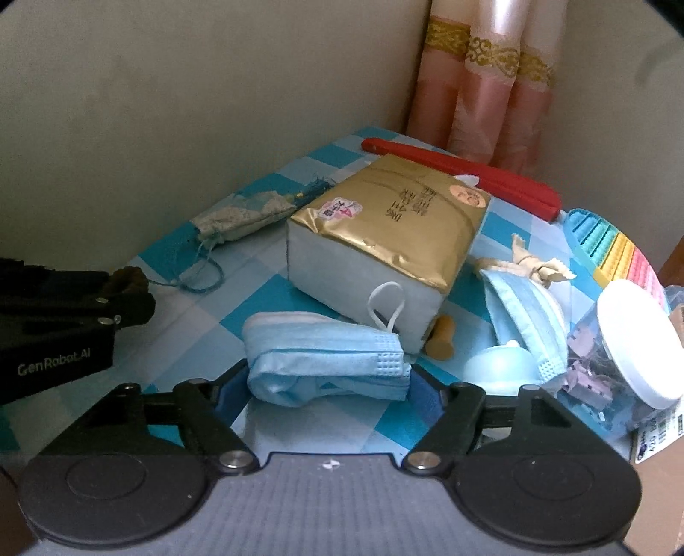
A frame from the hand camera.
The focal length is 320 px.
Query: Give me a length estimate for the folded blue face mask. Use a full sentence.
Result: Physically, the folded blue face mask is about 67mm in length.
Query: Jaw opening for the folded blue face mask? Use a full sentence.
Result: The true width of the folded blue face mask is 37mm.
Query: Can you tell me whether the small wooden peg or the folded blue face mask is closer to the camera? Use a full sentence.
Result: Between the folded blue face mask and the small wooden peg, the nearer to the camera turns out to be the folded blue face mask.
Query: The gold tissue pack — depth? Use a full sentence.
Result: The gold tissue pack lies at roughly 157mm from the camera.
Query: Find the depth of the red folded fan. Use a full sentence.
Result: The depth of the red folded fan is 331mm.
